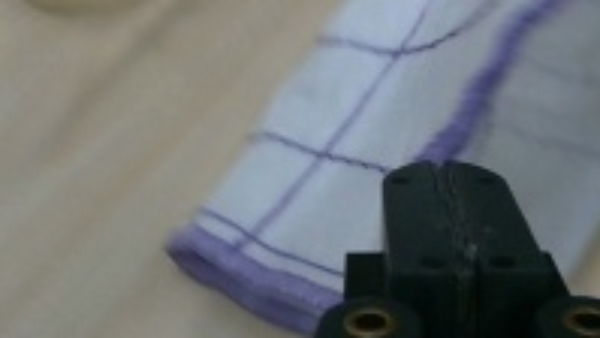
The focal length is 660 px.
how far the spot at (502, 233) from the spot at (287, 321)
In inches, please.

4.4

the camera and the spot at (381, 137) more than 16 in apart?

No.

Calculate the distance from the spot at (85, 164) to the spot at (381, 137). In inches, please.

3.9

